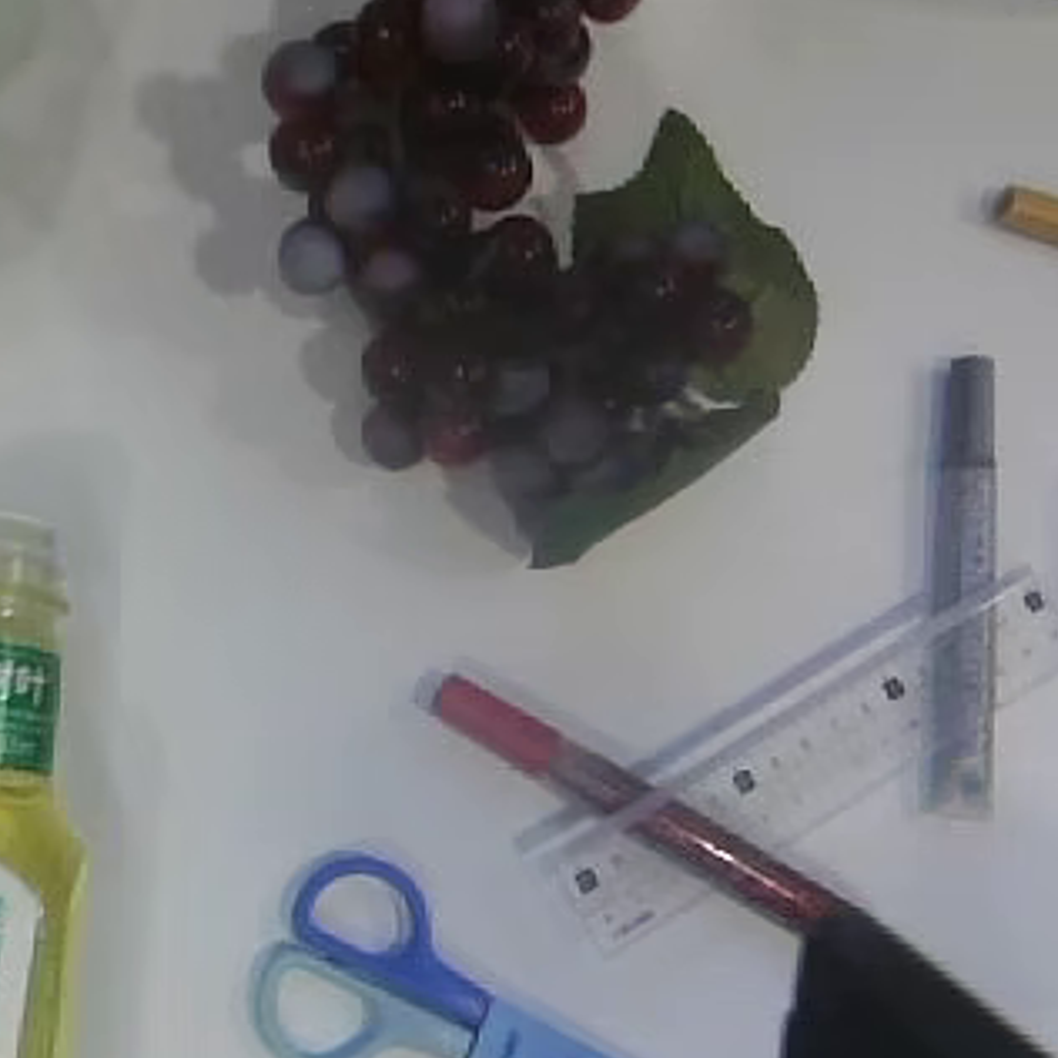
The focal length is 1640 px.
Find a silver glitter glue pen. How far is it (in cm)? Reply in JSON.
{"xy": [962, 517], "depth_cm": 45.5}
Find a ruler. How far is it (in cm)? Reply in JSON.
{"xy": [838, 724], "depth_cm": 43.5}
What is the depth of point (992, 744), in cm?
45.3
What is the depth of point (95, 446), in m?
0.42
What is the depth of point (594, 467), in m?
0.41
